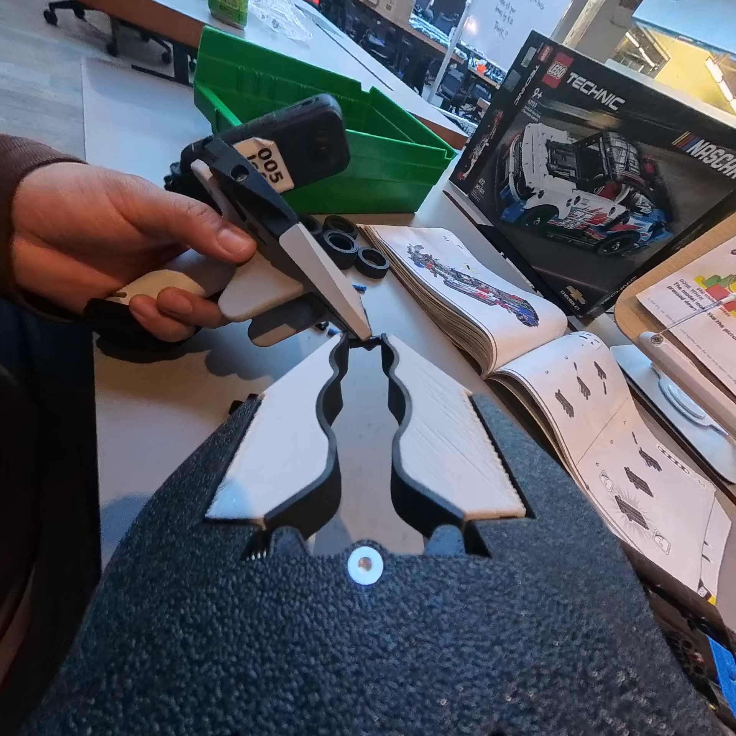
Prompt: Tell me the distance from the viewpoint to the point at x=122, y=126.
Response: 35.3cm

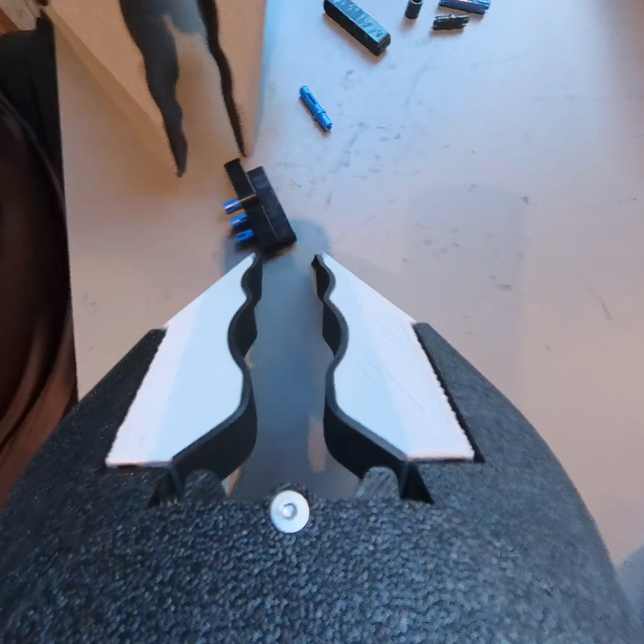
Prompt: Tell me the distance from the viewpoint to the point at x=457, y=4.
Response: 16.3cm

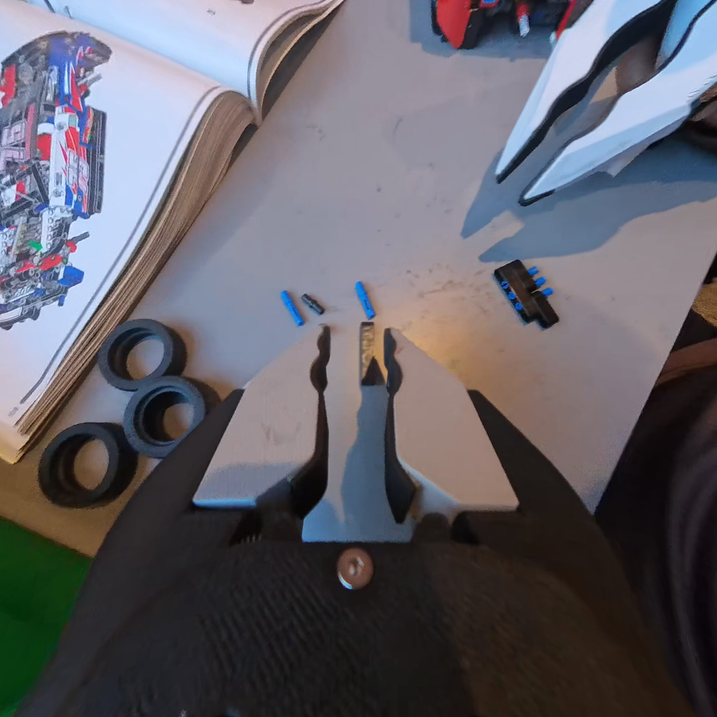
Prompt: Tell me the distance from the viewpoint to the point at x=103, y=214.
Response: 18.0cm

